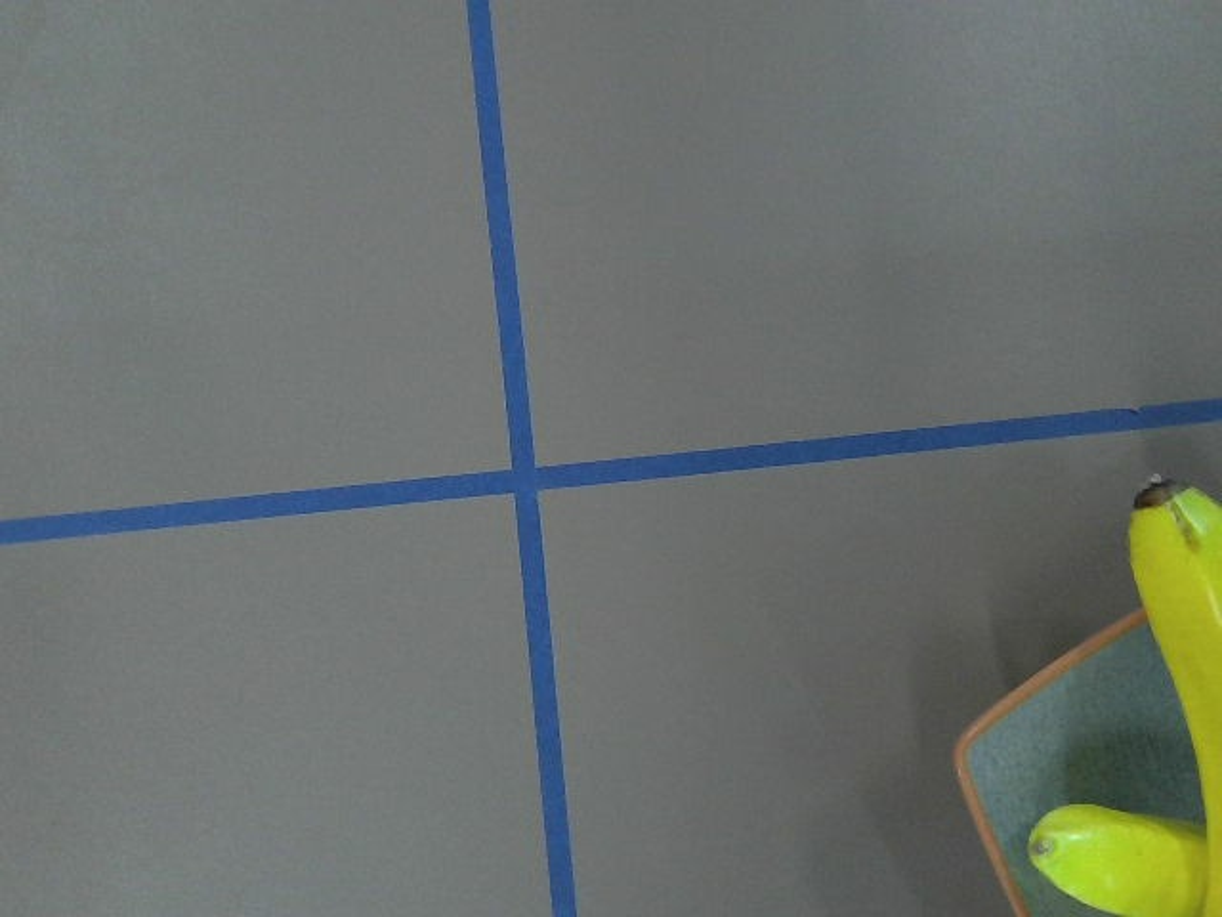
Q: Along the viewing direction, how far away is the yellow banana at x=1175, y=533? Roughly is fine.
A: About 30 cm.
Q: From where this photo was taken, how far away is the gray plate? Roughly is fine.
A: About 33 cm.
